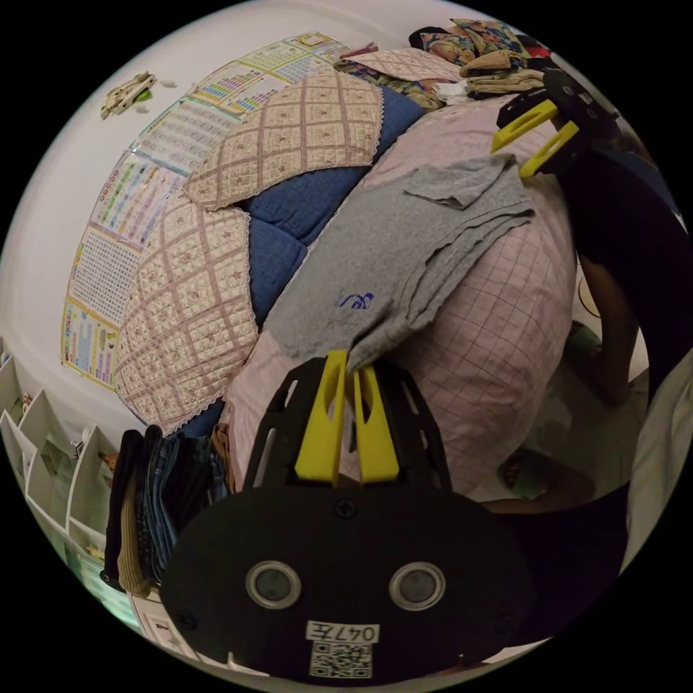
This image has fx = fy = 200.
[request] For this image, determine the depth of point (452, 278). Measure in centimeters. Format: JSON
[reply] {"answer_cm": 26.1}
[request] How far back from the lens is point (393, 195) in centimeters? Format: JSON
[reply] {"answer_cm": 48.9}
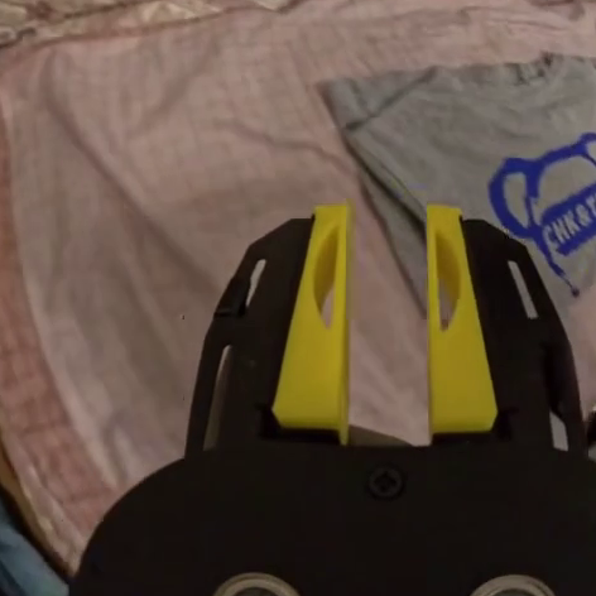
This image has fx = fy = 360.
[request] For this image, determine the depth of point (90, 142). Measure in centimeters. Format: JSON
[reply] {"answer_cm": 32.5}
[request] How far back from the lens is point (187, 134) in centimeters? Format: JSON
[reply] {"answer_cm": 35.0}
